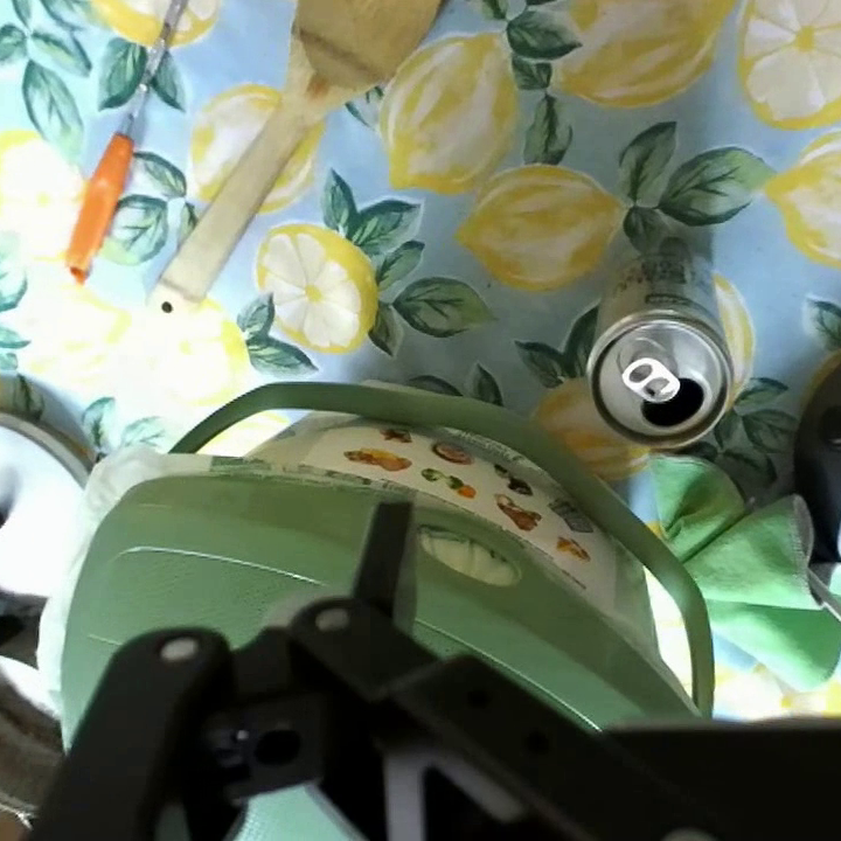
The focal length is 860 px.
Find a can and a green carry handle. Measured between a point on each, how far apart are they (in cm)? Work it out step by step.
Can: at (661, 358), depth ≈ 31.9 cm
Green carry handle: at (407, 407), depth ≈ 42.7 cm
Offset across the image ≈ 10.6 cm
Depth offset = 42.7 - 31.9 = 10.8 cm
Straight-line distance = sqrt(offset across the image^2 + depth offset^2) = sqrt(10.6^2 + 10.8^2) = 15.1 cm
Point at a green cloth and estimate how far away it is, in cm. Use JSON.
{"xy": [744, 550], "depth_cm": 46.4}
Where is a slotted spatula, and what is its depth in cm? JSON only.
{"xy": [355, 36], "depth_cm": 43.0}
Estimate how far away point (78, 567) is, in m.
0.357
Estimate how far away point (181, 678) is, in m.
0.102
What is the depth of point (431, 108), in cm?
44.1
